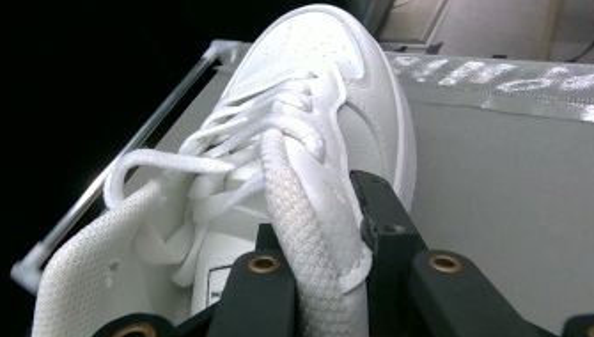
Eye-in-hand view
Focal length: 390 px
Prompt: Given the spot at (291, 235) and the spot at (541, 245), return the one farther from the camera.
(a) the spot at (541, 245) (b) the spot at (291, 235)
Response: a

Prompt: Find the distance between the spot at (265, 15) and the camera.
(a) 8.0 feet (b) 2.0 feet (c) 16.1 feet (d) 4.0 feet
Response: d

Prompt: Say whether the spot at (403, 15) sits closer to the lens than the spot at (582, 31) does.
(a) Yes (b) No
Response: b

